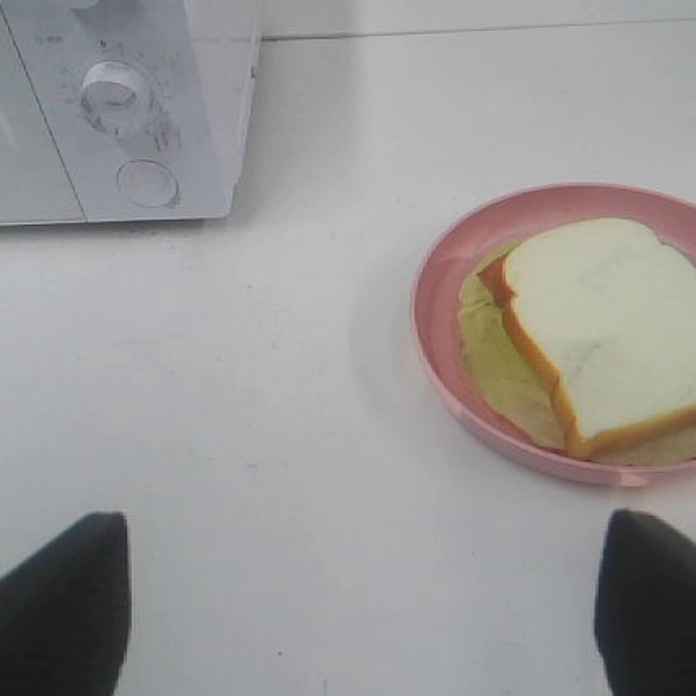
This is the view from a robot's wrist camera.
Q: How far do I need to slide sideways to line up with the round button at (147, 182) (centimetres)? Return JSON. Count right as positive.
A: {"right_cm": -12.5}
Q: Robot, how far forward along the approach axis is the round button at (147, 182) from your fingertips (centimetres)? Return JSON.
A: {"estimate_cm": 40.4}
